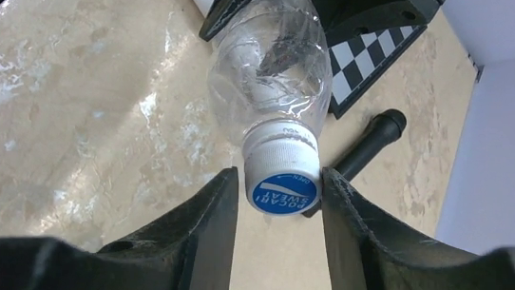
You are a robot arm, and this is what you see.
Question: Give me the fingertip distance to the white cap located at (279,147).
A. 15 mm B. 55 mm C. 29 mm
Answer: A

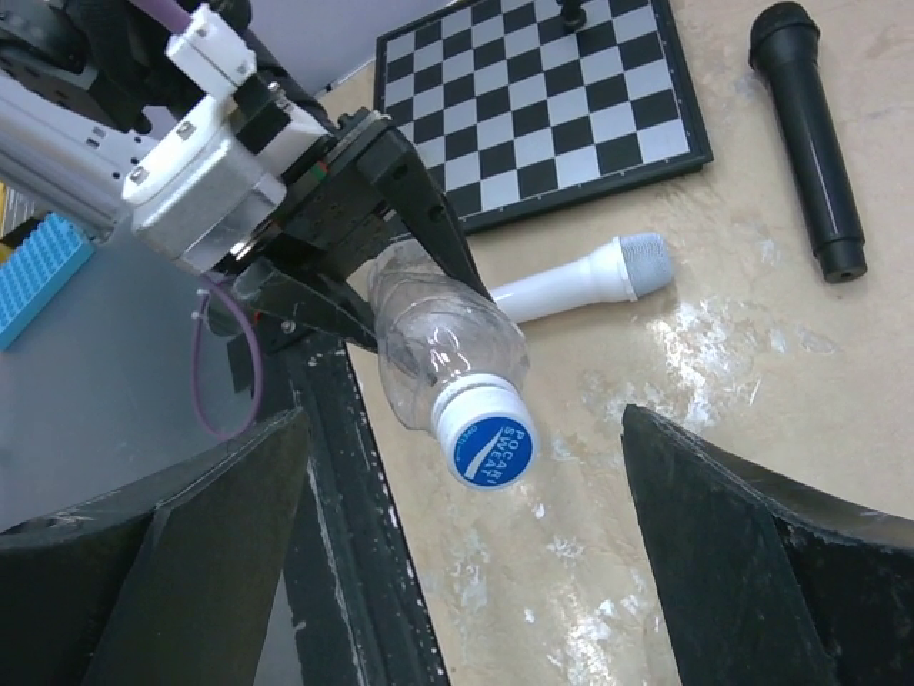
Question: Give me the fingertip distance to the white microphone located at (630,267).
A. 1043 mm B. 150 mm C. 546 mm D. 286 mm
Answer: D

